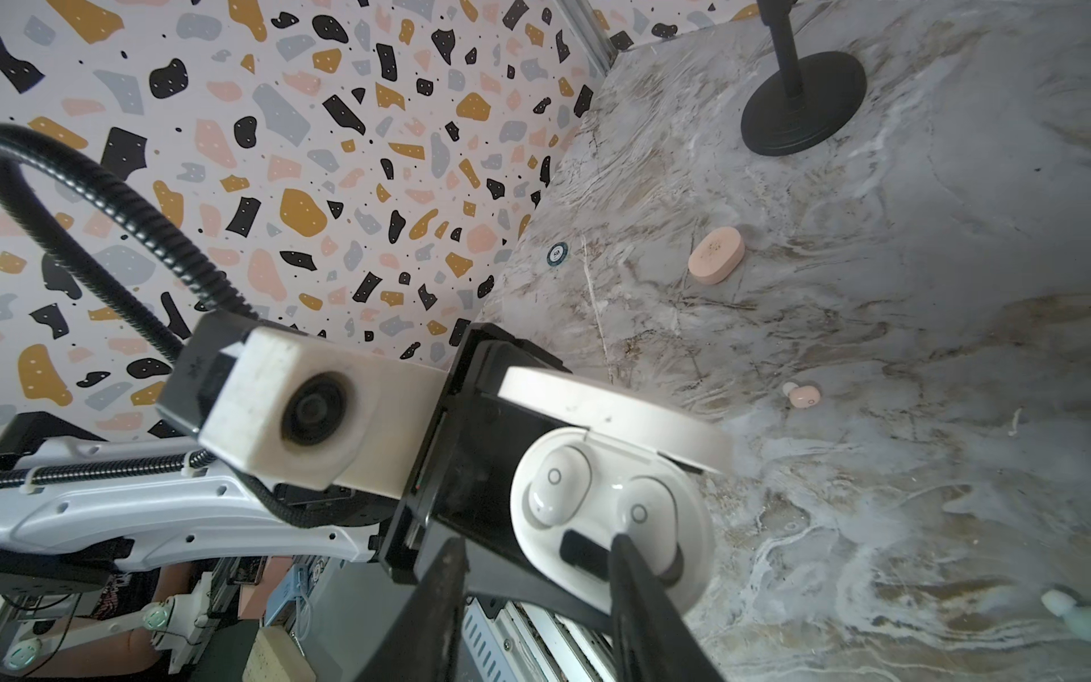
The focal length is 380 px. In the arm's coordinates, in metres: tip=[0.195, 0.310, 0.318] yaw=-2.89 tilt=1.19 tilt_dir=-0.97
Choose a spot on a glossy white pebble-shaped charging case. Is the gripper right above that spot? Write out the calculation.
Glossy white pebble-shaped charging case: at (606, 466)
Where the gripper would land: (573, 560)
Gap right in the picture: about 0.013 m
Gap up in the picture: about 0.020 m
Picture right, in the arm's axes = (cos(yaw), sin(yaw)) = (cos(-2.89), sin(-2.89)) = (-0.969, -0.249)
Picture up, in the arm's axes = (-sin(yaw), cos(yaw)) = (0.249, -0.969)
Move = gap right * picture right + gap up * picture up = 0.013 * (-0.969, -0.249) + 0.020 * (0.249, -0.969) = (-0.008, -0.023) m
Target = tip + move = (0.195, 0.310) + (-0.008, -0.023) = (0.187, 0.287) m
Length of the move = sqrt((-0.008)^2 + (-0.023)^2) = 0.024 m
Lined up (within 0.02 m)? 0.024 >= 0.02, so no
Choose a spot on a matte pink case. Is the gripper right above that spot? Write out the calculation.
Matte pink case: at (715, 254)
Where the gripper would land: (573, 560)
Gap right in the picture: about 0.028 m
Gap up in the picture: about 0.279 m
Picture right, in the arm's axes = (cos(yaw), sin(yaw)) = (cos(-2.89), sin(-2.89)) = (-0.969, -0.249)
Picture up, in the arm's axes = (-sin(yaw), cos(yaw)) = (0.249, -0.969)
Move = gap right * picture right + gap up * picture up = 0.028 * (-0.969, -0.249) + 0.279 * (0.249, -0.969) = (0.042, -0.277) m
Target = tip + move = (0.195, 0.310) + (0.042, -0.277) = (0.237, 0.033) m
Length of the move = sqrt(0.042^2 + (-0.277)^2) = 0.280 m
Lined up (within 0.02 m)? 0.280 >= 0.02, so no
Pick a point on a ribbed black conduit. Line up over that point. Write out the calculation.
Ribbed black conduit: at (135, 217)
Where the gripper would land: (573, 560)
Gap right in the picture: about -0.071 m
Gap up in the picture: about 0.082 m
Picture right, in the arm's axes = (cos(yaw), sin(yaw)) = (cos(-2.89), sin(-2.89)) = (-0.969, -0.249)
Picture up, in the arm's axes = (-sin(yaw), cos(yaw)) = (0.249, -0.969)
Move = gap right * picture right + gap up * picture up = -0.071 * (-0.969, -0.249) + 0.082 * (0.249, -0.969) = (0.089, -0.062) m
Target = tip + move = (0.195, 0.310) + (0.089, -0.062) = (0.284, 0.248) m
Length of the move = sqrt(0.089^2 + (-0.062)^2) = 0.108 m
Lined up to begin with (within 0.02 m)? 0.108 >= 0.02, so no
